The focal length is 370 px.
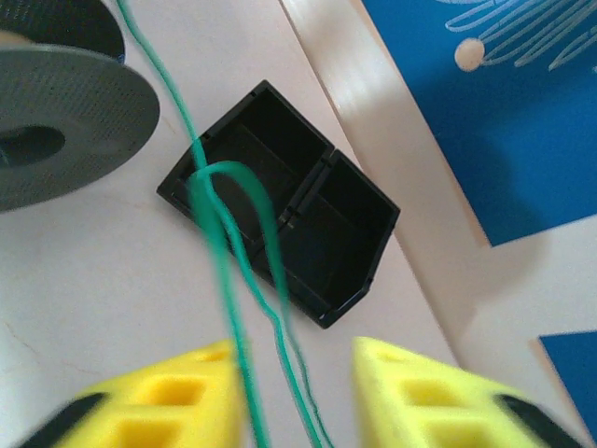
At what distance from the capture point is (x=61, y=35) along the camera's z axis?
0.856 feet

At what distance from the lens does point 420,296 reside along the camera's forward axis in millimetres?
561

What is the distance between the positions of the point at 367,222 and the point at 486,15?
0.922 feet

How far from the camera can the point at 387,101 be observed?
0.54 m

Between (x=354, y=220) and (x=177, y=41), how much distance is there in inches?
13.49

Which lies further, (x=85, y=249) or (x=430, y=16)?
(x=430, y=16)

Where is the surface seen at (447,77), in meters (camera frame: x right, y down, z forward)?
(0.192, -0.188, 0.465)

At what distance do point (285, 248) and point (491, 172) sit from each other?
27.4cm

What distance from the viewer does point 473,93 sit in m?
0.45

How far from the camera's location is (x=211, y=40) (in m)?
0.52

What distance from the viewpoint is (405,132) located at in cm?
53.0

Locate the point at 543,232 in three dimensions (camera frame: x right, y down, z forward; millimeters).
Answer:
(291, 10, 428)

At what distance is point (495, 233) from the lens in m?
0.47

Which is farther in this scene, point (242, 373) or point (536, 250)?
point (536, 250)

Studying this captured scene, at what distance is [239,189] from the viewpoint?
0.46 m

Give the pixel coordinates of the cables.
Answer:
(213, 229)

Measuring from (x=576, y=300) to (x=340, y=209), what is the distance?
0.30 metres

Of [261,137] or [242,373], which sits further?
[261,137]
